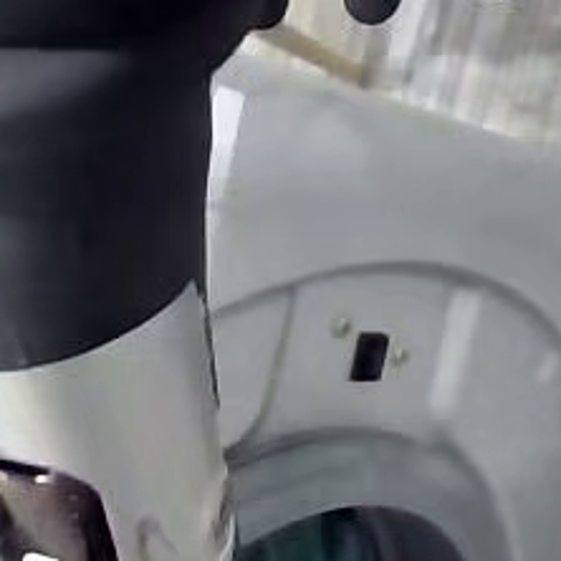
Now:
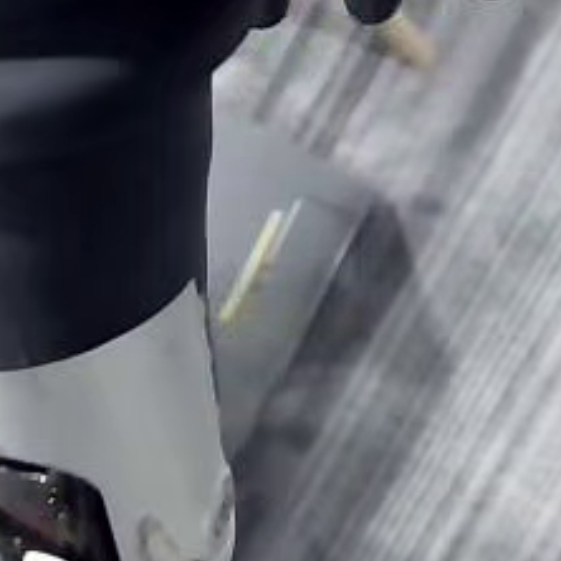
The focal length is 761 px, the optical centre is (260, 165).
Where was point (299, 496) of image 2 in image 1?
out of view
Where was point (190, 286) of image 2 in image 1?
on the gripper
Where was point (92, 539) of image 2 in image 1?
on the gripper
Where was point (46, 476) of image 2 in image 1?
on the gripper
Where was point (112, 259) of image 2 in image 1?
on the gripper
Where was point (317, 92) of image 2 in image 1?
out of view
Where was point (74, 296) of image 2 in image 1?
on the gripper
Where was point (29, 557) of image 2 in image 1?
on the gripper
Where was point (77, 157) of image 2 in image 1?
on the gripper
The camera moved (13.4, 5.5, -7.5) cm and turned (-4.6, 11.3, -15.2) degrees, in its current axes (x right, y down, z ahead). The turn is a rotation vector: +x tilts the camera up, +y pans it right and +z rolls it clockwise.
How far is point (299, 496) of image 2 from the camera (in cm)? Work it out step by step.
In image 1: out of view, so can't triangulate
Depth by eye ~ 66.1 cm
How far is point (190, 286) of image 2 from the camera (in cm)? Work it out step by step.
In image 1: it moves with the camera, so can't triangulate
Depth by eye ~ 5.8 cm
